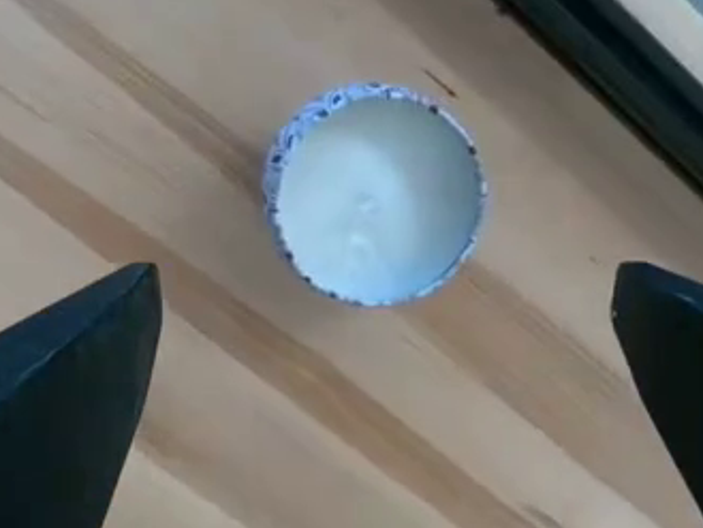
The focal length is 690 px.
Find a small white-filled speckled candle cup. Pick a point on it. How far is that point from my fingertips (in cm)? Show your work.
Where the fingertips would meet: pixel (402, 286), depth ≈ 10.9 cm
Small white-filled speckled candle cup: pixel (375, 195), depth ≈ 19.4 cm
Ahead = object depth - fingertip depth = 19.4 - 10.9 = 8.5 cm
Right of the fingertips ≈ 0.0 cm
Down from the fingertips ≈ -1.1 cm
Distance = √(ahead² + right² + down²) = √(8.5² + 0.0² + (-1.1)²) = 8.6 cm
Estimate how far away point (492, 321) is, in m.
0.232
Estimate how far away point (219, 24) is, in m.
0.208
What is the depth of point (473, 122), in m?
0.222
